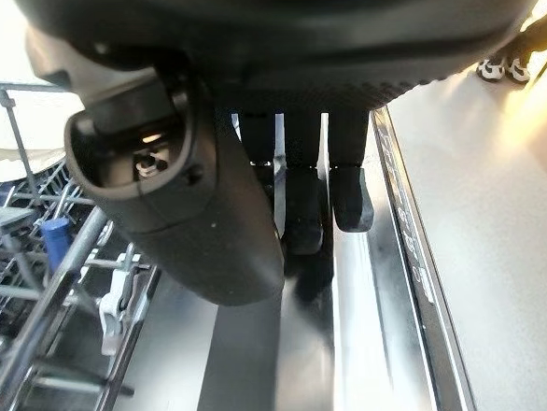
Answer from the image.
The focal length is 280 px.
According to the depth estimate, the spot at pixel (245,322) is one hundred twenty-eight millimetres from the camera.
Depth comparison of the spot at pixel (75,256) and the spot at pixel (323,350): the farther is the spot at pixel (323,350).
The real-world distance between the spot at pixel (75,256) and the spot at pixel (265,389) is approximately ninety-five millimetres.
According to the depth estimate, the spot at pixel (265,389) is one hundred eighteen millimetres from the camera.
